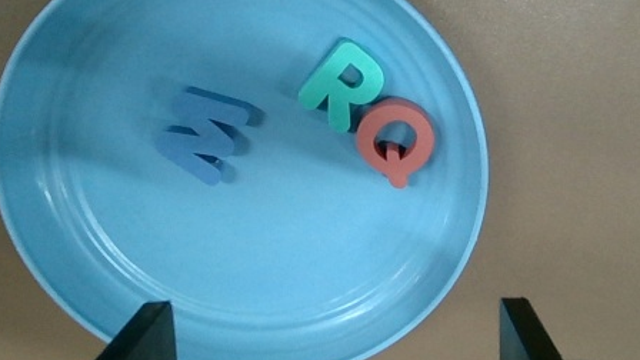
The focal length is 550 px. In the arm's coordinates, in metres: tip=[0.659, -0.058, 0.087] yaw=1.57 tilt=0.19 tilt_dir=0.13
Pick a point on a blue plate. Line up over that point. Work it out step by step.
Blue plate: at (296, 266)
Where the gripper would land: (343, 182)
Offset right in the picture ≈ -0.023 m
Offset up in the picture ≈ -0.042 m
Picture right, in the arm's axes = (cos(yaw), sin(yaw)) = (cos(1.57), sin(1.57)) = (0.001, 1.000)
Picture up, in the arm's axes = (-sin(yaw), cos(yaw)) = (-1.000, 0.001)
Move = offset right × picture right + offset up × picture up = -0.023 × (0.001, 1.000) + (-0.042) × (-1.000, 0.001) = (0.042, -0.023) m
Target = tip + move = (0.659, -0.058) + (0.042, -0.023) = (0.701, -0.081) m
Length of the move = √(0.042² + (-0.023)²) = 0.048 m
Lined up to begin with (within 0.02 m)? 0.048 ≥ 0.02, so no
